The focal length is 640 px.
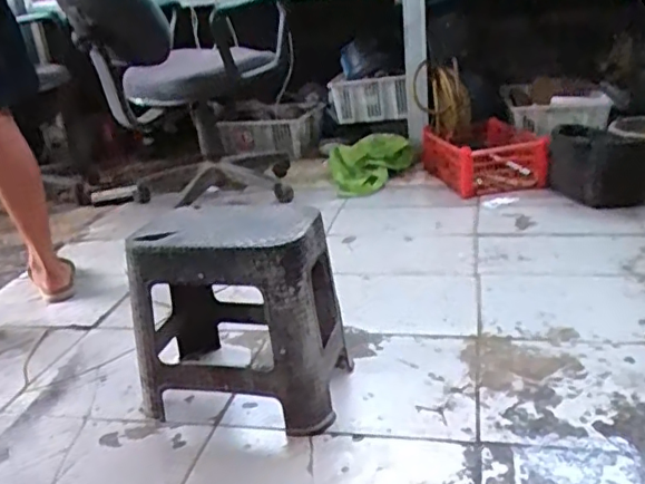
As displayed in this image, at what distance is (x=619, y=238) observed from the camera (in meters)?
1.50

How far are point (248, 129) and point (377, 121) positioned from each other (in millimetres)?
501

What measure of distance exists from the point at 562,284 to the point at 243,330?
0.66 metres

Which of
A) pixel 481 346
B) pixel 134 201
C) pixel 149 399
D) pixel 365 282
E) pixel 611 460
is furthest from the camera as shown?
pixel 134 201

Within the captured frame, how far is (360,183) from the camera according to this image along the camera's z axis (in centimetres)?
204.0

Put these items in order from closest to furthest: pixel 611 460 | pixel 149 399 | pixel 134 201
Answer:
1. pixel 611 460
2. pixel 149 399
3. pixel 134 201

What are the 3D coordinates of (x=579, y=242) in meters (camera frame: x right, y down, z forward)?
(0.610, 0.001, 1.531)

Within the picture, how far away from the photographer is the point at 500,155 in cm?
189.1

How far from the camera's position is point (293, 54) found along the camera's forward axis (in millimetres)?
2322

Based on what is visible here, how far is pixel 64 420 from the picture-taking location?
1.06 m

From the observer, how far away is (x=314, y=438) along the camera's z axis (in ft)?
3.12

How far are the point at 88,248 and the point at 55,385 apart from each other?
31.68 inches

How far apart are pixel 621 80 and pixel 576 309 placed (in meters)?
1.66

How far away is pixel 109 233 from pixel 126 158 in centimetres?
76.7

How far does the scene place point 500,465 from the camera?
2.845 feet

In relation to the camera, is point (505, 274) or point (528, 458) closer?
point (528, 458)

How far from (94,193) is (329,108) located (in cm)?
101.3

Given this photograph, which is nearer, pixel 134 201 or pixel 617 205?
pixel 617 205

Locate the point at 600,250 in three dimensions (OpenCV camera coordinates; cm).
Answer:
(63.1, 1.9, 146.6)

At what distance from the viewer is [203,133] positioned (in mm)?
2248

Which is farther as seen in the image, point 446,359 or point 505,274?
point 505,274

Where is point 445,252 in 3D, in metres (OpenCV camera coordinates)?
(0.290, 0.025, 1.526)

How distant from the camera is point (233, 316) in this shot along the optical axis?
121.1cm
